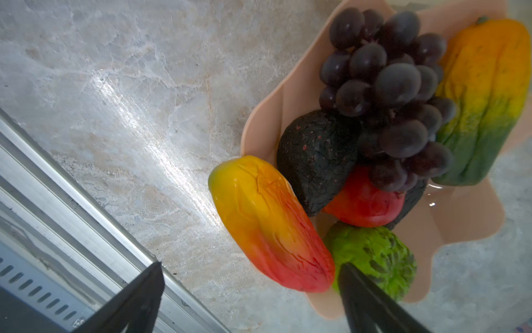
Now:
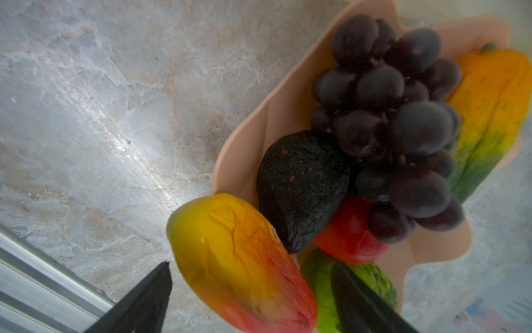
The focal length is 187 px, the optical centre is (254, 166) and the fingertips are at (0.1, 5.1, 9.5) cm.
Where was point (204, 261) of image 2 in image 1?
[236, 199]
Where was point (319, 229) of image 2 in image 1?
[331, 191]
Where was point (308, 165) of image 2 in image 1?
[318, 134]
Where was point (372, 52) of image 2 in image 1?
[361, 35]
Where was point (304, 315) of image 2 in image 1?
[321, 265]
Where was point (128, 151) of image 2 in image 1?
[175, 138]
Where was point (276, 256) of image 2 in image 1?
[292, 204]
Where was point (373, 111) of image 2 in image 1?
[363, 79]
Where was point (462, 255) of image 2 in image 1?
[495, 232]
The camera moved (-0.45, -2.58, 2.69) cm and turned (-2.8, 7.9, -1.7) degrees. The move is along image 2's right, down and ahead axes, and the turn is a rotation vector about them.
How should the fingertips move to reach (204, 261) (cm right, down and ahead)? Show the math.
In image 1: (236, 199)
Lens distortion: small
Without the rotation = (236, 199) rotated by (2.8, -7.9, 1.7) degrees = (209, 189)
Disparity in y = 189 - 261 = -72 px
Pixels from centre = 189 - 166 = 23 px
Depth = (focal length · move down - pixels from centre · move ahead) / disparity = (187 · (-2.58) - 23 · 2.69) / (-72) = (-482.46 - 61.87) / (-72) = -544.33 / (-72) = 7.6 cm
Right of the camera ≈ -2.0 cm
Down from the camera ≈ 3.6 cm
Offset = (right, down, depth) - fingertips = (-2.0, 3.6, 7.6) - (0.1, 5.1, 9.5) = (-2.1, -1.5, -1.9) cm
Between the fingers? no
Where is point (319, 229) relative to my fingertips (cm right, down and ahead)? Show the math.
In image 1: (331, 191)
Lens distortion: small
Without the rotation = (331, 191) rotated by (2.8, -7.9, 1.7) degrees = (301, 183)
Disparity in y = 183 - 229 = -46 px
Pixels from centre = 183 - 166 = 17 px
Depth = (focal length · move down - pixels from centre · move ahead) / disparity = (187 · (-2.58) - 17 · 2.69) / (-46) = (-482.46 - 45.73) / (-46) = -528.19 / (-46) = 11.5 cm
Right of the camera ≈ 4.0 cm
Down from the camera ≈ 3.6 cm
Offset = (right, down, depth) - fingertips = (4.0, 3.6, 11.5) - (0.1, 5.1, 9.5) = (3.9, -1.5, 2.0) cm
Between the fingers? no
